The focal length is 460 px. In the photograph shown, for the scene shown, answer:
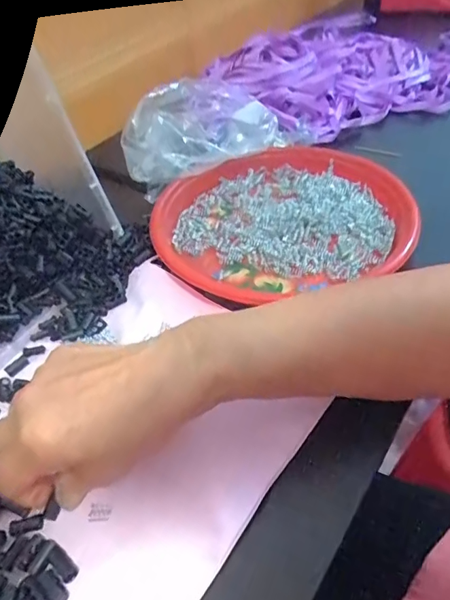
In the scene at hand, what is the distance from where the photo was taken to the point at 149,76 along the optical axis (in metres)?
0.827

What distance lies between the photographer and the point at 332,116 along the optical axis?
0.555 m

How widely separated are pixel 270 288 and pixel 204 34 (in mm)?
494

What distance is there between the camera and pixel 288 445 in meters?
0.295

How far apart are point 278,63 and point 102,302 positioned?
0.388 metres

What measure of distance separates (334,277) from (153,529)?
0.237 metres

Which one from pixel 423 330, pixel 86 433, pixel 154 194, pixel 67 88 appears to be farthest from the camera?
pixel 67 88

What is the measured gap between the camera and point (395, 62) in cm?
60.1

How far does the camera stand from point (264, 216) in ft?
1.435

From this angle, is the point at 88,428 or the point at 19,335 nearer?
the point at 88,428

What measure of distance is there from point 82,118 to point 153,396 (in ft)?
2.867

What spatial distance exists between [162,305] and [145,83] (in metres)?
0.620

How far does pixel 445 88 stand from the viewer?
593mm

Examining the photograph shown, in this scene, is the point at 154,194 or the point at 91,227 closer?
the point at 91,227

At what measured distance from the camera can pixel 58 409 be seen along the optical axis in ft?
0.769

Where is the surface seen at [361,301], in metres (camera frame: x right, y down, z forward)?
(0.080, 0.001, 0.272)

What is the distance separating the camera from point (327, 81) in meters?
0.584

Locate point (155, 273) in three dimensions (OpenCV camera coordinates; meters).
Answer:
(-0.062, -0.024, 0.410)

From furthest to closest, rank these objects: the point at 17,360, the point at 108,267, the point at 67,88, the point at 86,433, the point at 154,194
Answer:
1. the point at 67,88
2. the point at 154,194
3. the point at 108,267
4. the point at 17,360
5. the point at 86,433

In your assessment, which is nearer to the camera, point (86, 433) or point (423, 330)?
point (86, 433)

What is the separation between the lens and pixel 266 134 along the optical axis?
50.9cm

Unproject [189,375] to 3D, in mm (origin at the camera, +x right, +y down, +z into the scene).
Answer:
(-19, 40, 246)

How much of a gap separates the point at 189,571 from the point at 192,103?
1.566 feet
